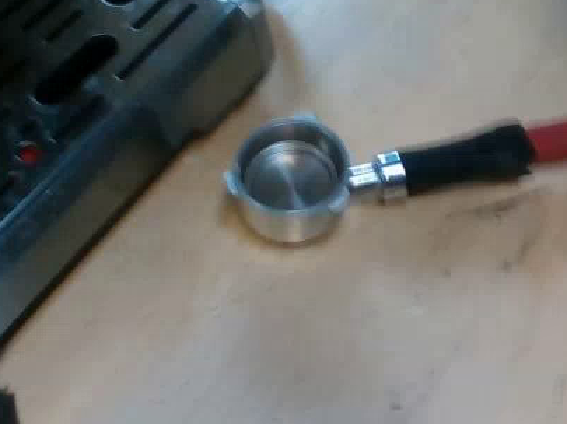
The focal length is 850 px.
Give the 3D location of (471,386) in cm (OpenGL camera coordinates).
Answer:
(8.8, -8.2, -39.7)

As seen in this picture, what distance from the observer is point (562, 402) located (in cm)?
39.4

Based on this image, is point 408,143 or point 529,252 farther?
point 408,143

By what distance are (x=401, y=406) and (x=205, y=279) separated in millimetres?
116

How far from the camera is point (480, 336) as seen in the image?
41.3cm

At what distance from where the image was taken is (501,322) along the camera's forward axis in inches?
16.43

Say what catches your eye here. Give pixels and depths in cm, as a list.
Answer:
- counter (384,354): 40.5 cm
- metal holder (384,172): 44.2 cm

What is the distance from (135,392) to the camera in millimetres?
391

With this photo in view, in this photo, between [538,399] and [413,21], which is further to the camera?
[413,21]

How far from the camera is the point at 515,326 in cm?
41.7

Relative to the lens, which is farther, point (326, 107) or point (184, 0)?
point (326, 107)

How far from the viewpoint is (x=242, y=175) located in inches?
17.16

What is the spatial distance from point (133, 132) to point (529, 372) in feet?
0.731

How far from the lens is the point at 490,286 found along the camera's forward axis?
43.0 cm

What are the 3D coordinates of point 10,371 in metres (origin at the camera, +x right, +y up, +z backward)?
(-0.128, -0.075, -0.396)

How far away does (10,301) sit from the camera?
1.244ft

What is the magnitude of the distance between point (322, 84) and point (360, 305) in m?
0.152

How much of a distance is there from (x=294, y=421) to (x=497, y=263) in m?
0.137
